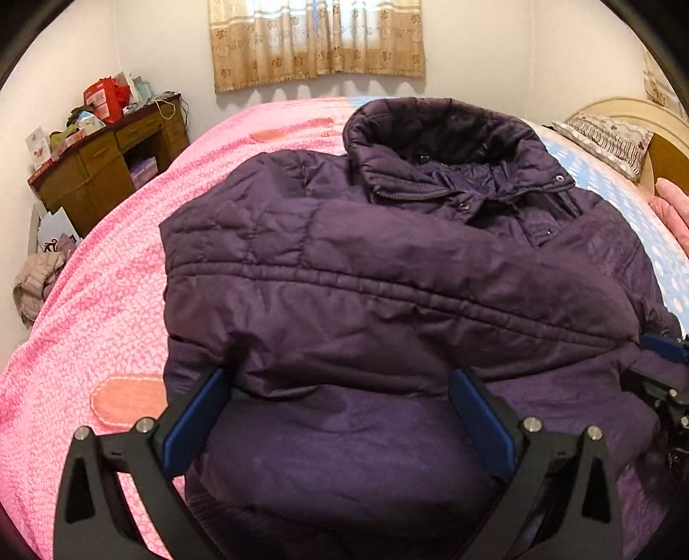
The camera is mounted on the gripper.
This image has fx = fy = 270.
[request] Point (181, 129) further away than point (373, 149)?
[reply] yes
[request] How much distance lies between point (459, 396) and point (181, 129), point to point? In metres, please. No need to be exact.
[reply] 2.10m
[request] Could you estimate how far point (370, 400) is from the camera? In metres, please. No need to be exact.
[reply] 0.10m
